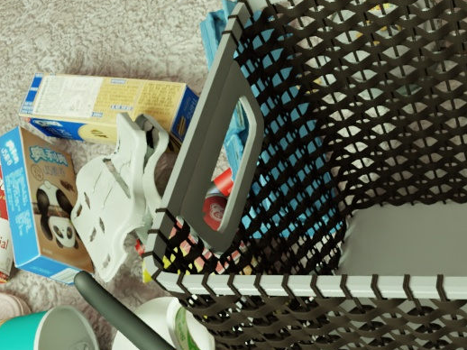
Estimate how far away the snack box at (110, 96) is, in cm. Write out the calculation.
Opposite edges: (22, 104), (192, 116)
Physical size ≈ 17.9 cm
Size in pixels = √((192 - 22)² + (116 - 104)²) = 170 px
Focal length ≈ 830 px
Distance from the camera = focal length × physical size / size in pixels = 830 × 17.9 / 170 = 87.4 cm
